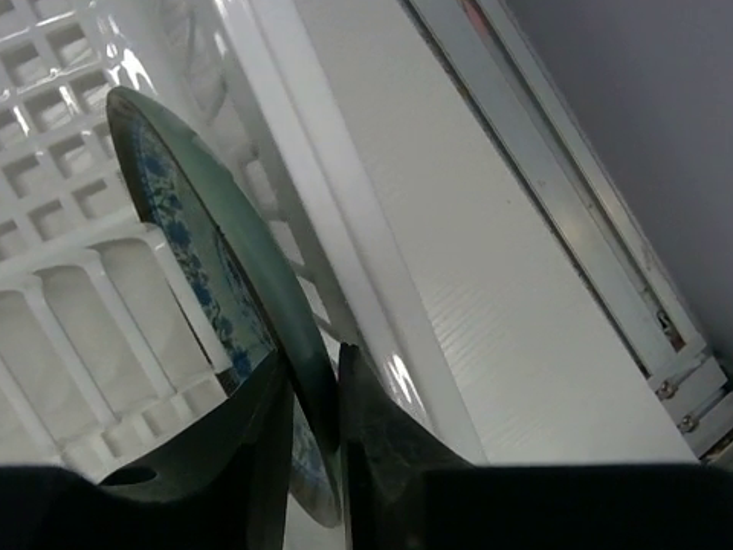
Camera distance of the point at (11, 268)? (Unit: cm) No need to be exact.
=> 25
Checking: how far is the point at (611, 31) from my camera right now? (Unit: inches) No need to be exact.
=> 11
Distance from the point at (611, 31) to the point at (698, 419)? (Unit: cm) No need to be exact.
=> 24
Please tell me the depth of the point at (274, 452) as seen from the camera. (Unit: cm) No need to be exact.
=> 10
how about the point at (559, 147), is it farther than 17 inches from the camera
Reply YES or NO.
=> NO
